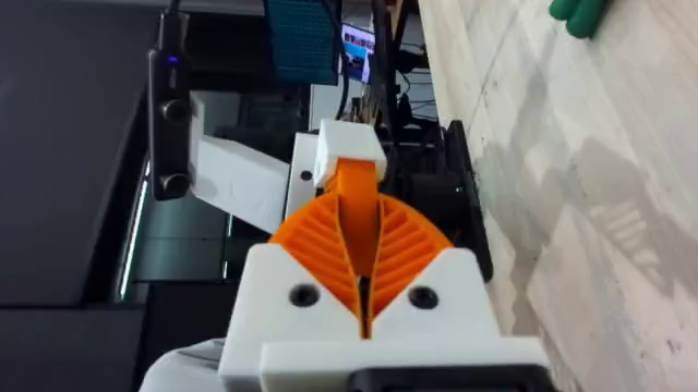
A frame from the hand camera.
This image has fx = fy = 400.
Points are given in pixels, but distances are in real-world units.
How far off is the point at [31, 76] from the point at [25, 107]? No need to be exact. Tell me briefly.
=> Roughly 0.2 metres in a straight line.
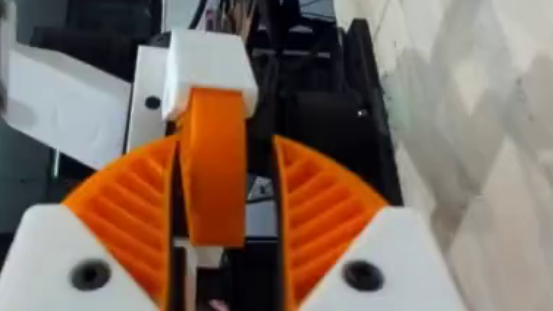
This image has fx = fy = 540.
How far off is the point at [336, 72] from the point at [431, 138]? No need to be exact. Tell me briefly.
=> Roughly 0.2 metres in a straight line.
